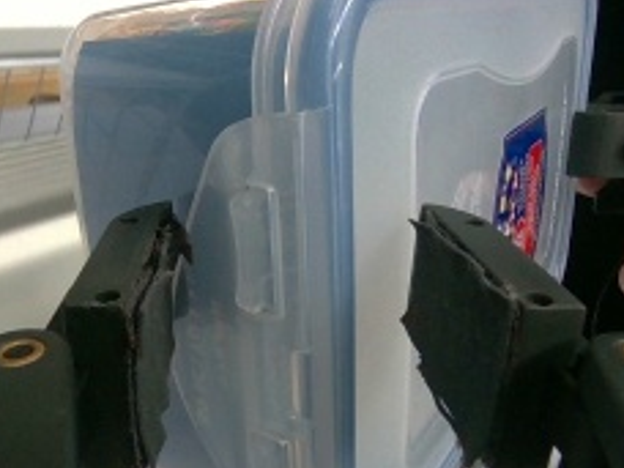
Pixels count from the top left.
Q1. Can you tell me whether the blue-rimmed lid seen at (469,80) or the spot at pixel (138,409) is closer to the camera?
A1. spot at pixel (138,409)

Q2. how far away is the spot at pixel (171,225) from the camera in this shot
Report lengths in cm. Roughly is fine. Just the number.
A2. 10

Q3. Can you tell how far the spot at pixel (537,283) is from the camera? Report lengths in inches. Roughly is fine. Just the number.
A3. 3

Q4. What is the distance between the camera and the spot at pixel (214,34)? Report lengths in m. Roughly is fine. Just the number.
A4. 0.10

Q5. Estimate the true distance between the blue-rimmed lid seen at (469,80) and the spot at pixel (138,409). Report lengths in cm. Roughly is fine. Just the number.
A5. 11

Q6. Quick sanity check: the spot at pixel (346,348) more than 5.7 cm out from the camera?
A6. Yes.

